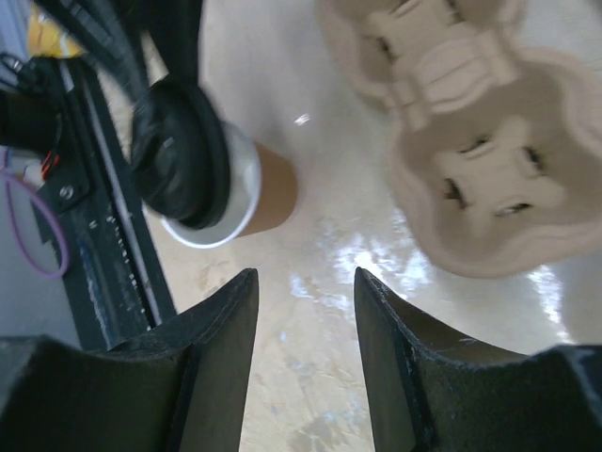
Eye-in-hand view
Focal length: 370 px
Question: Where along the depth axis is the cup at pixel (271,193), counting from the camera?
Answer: about 25 cm

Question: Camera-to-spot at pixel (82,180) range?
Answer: about 42 cm

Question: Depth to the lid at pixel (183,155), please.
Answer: about 18 cm

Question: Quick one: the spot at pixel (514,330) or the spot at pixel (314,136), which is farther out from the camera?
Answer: the spot at pixel (314,136)

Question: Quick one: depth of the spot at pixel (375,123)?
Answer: about 29 cm

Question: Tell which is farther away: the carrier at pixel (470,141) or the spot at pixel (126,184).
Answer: the spot at pixel (126,184)

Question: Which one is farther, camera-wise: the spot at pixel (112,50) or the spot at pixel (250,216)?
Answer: the spot at pixel (250,216)

